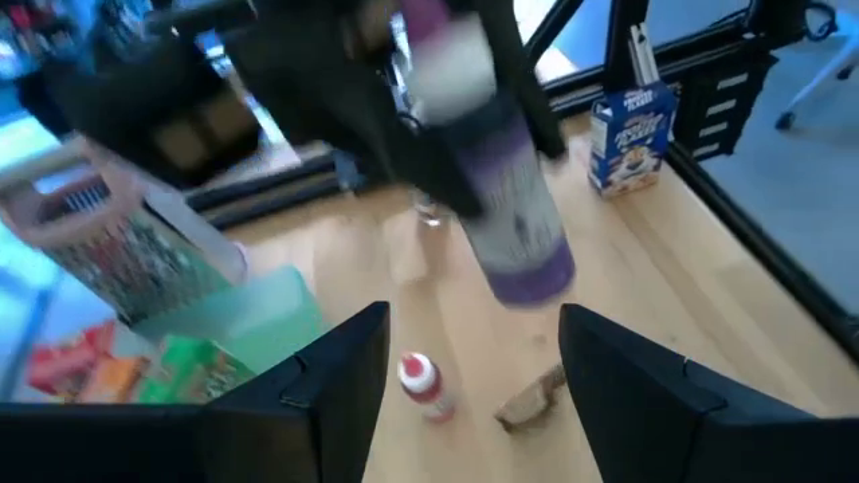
If a depth map placed the purple bottle near (473, 112) at the distance where the red-capped jar near (419, 373) really is, would the mapped distance for the purple bottle near (473, 112) be too high or too low?
A. too high B. too low
Answer: A.
To drag a selection box from the center of the red-capped jar near (419, 373) to the center of the purple bottle near (473, 112) in top-origin pixel coordinates, would the y displacement be negative or positive?
A. negative B. positive
Answer: A.
